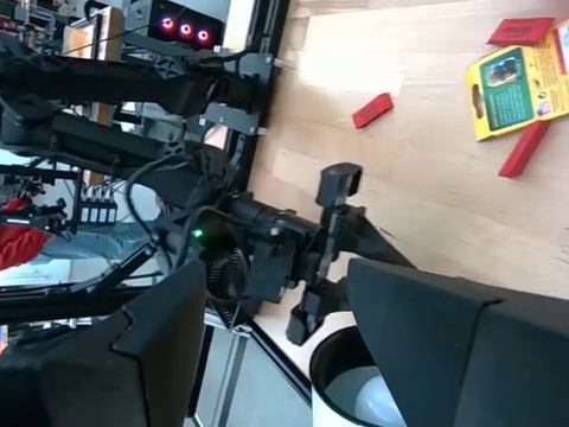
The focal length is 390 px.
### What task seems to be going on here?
Tidying up small items on a table

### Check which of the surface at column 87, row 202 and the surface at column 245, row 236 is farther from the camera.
the surface at column 87, row 202

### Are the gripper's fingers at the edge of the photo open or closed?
The gripper is open, with a wide gap between its two dark fingers.

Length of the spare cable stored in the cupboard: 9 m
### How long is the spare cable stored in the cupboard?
9 m

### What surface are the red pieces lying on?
They are lying on a light wooden tabletop.

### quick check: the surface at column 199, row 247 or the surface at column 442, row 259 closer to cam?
the surface at column 199, row 247

